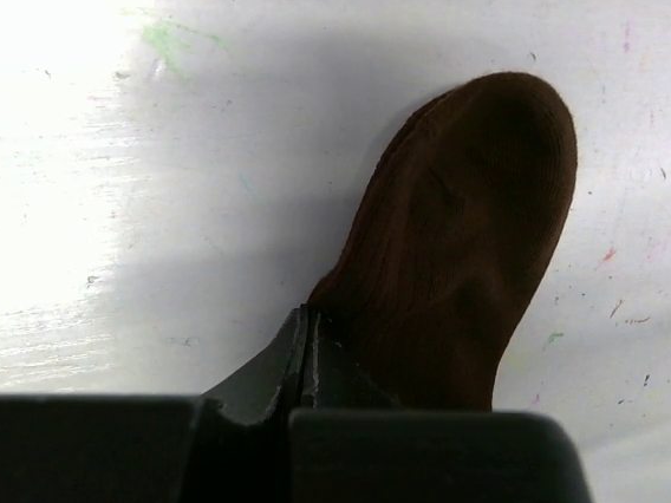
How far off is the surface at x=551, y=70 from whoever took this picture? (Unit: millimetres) Close to 150 millimetres.
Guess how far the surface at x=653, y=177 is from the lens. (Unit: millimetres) It's 177 millimetres away.
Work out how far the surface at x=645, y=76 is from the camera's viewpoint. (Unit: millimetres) That's 161 millimetres.
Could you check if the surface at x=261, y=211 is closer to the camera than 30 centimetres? yes
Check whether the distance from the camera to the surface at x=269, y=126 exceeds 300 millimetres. no
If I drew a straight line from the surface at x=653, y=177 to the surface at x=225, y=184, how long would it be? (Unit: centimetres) Roughly 16.0 centimetres.
